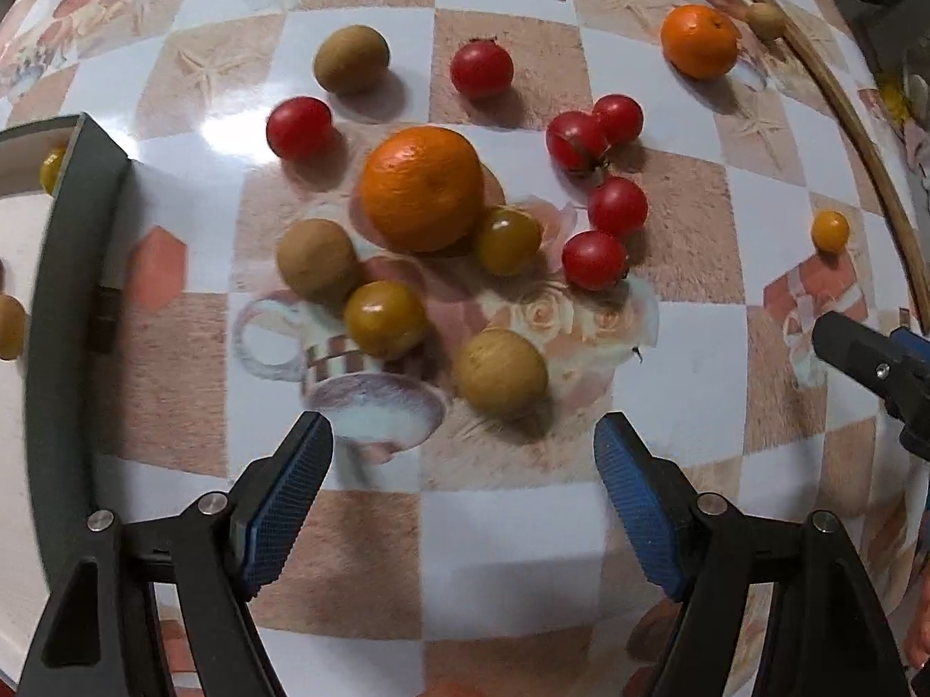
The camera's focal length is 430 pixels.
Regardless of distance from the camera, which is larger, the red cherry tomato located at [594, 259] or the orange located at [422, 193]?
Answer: orange
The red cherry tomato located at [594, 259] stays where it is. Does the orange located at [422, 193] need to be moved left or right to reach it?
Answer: right
